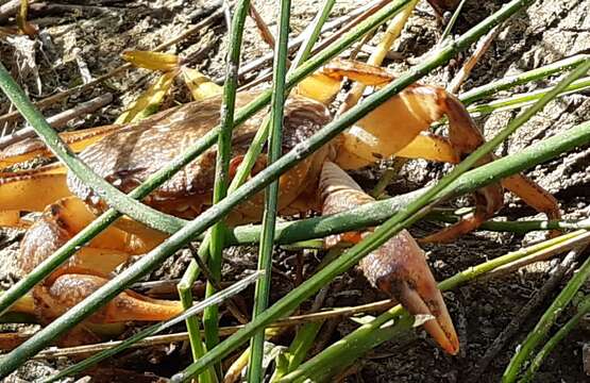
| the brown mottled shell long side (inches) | 1.6 |
